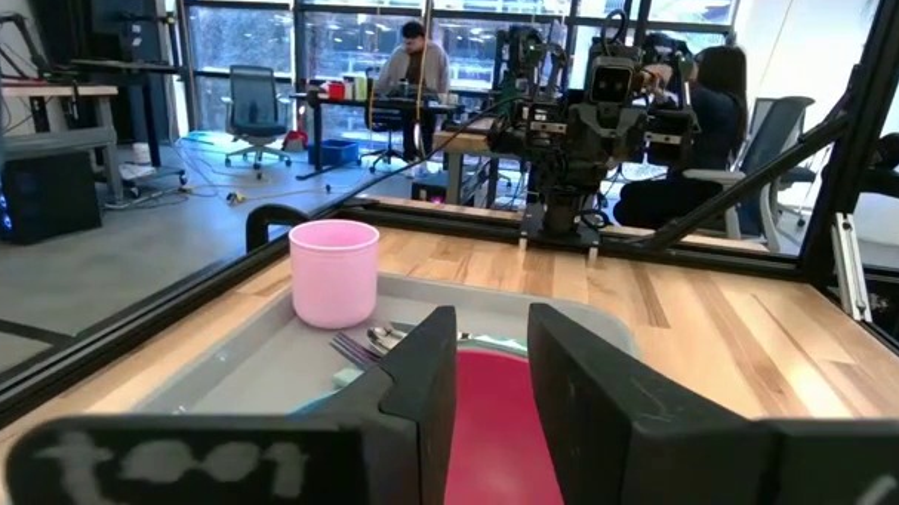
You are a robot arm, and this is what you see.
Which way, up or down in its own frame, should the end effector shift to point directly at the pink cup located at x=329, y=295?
Down
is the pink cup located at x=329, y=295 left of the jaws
Yes
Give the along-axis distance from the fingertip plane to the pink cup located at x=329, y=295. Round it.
31 cm
